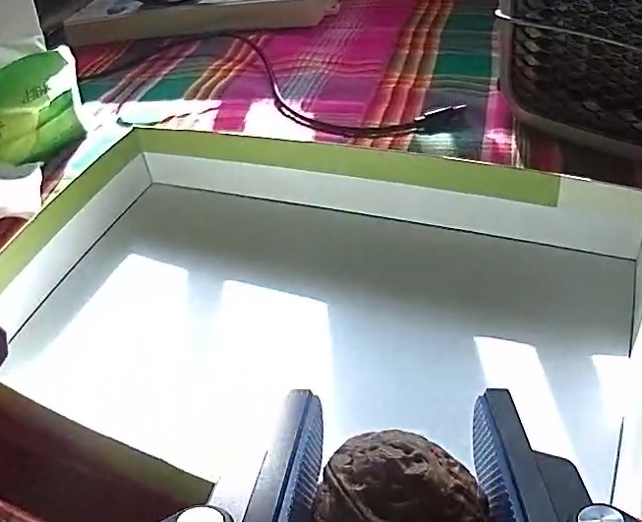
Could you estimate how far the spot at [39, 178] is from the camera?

12.4 in

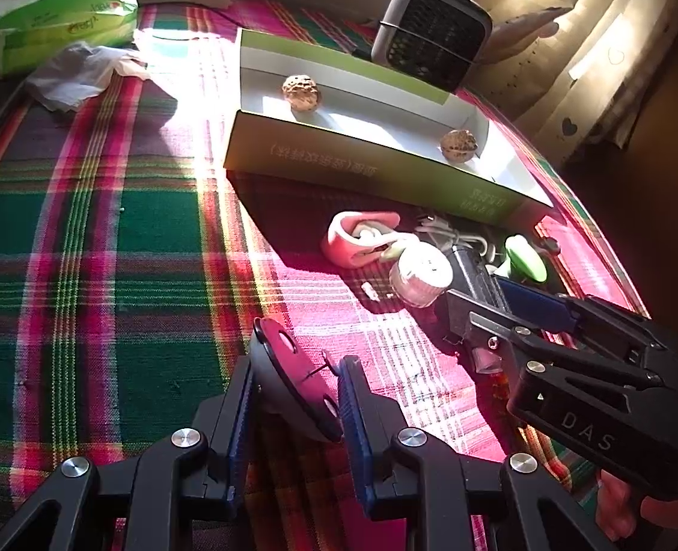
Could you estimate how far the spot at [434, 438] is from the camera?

3.1 in

